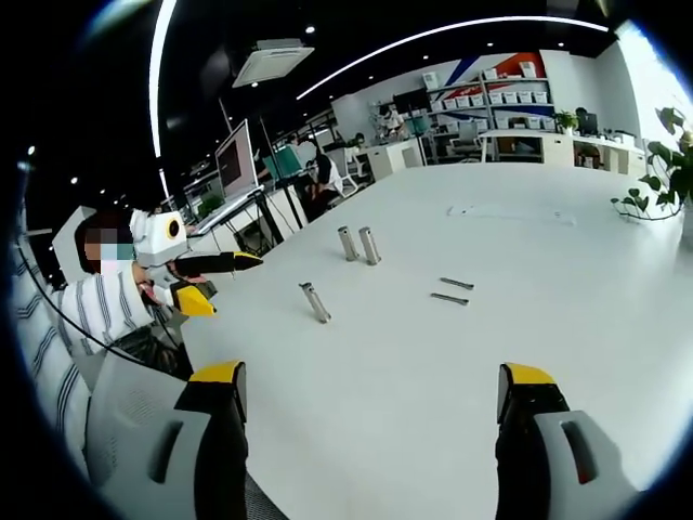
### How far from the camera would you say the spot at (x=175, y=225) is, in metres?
Roughly 0.228m.

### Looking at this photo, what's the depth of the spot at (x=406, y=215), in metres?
Roughly 0.557m.

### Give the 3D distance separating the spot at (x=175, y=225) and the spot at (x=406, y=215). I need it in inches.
Roughly 19.4in.

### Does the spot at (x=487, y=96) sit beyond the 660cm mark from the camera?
No.

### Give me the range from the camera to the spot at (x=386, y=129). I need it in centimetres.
Roughly 411.8cm.

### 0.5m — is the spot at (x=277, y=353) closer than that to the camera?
Yes.

